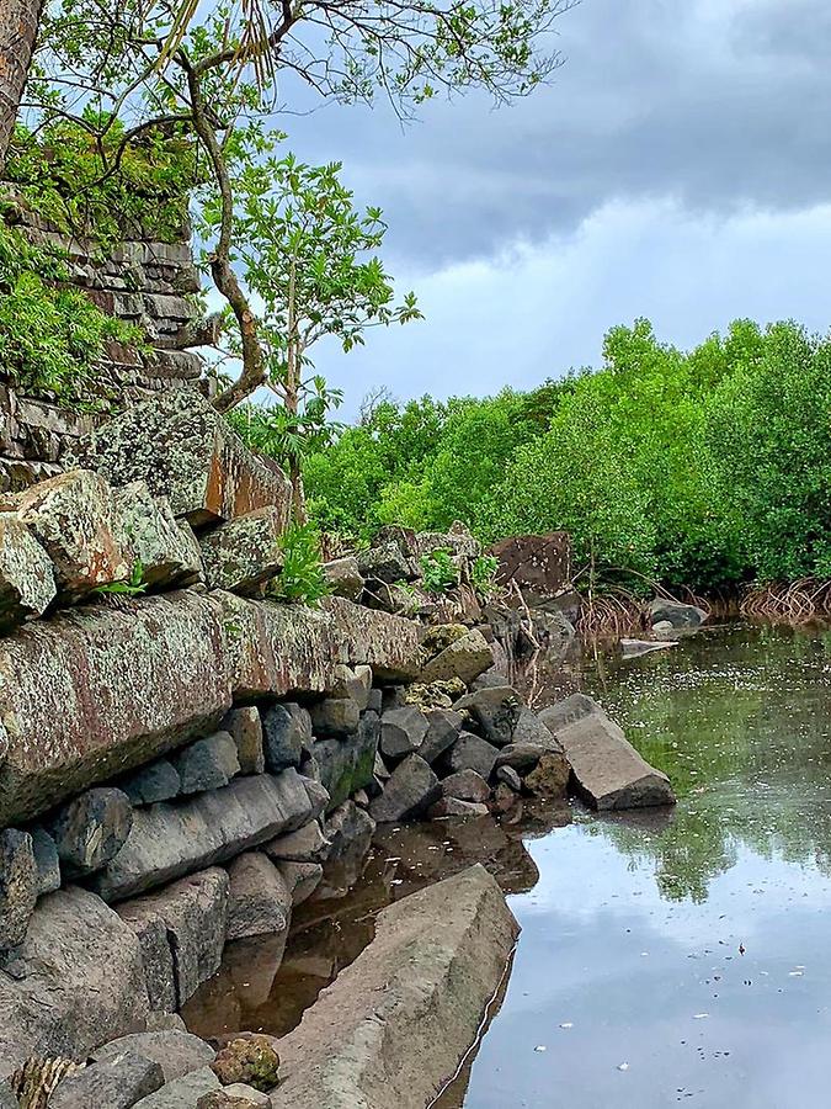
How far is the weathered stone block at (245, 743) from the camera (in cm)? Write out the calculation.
Endpoints: (239, 707), (250, 775)
Real size ≈ 37.2 cm
Size in the image = √((250 − 239)² + (775 − 707)²) = 69 px
Focal length ≈ 1240 px
Distance = focal length × real size / size in the image = 1240 × 37.2 / 69 = 668.5 cm
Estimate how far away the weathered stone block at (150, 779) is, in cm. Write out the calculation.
Endpoints: (127, 795), (178, 773)
Real size ≈ 25.9 cm
Size in the image = √((178 − 127)² + (795 − 773)²) = 56 px
Distance = focal length × real size / size in the image = 1240 × 25.9 / 56 = 573.5 cm
